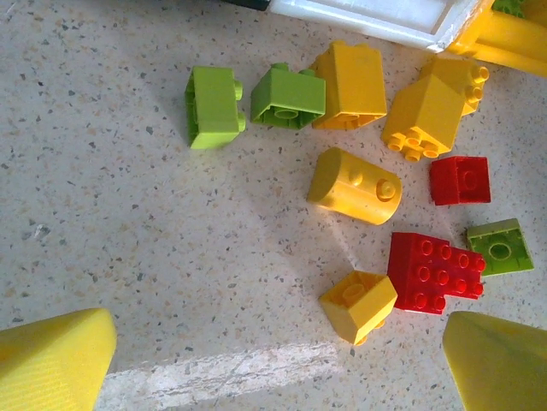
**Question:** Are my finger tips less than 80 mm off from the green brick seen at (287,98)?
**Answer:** no

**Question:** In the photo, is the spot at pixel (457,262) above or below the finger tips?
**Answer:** above

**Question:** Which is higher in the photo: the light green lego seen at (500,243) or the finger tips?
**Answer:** the light green lego seen at (500,243)

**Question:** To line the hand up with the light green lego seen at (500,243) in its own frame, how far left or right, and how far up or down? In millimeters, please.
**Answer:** right by 152 mm, then down by 53 mm

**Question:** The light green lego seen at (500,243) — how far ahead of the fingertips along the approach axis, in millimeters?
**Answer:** 124 mm

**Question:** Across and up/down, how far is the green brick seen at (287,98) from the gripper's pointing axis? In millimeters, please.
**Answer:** right by 4 mm, then up by 45 mm

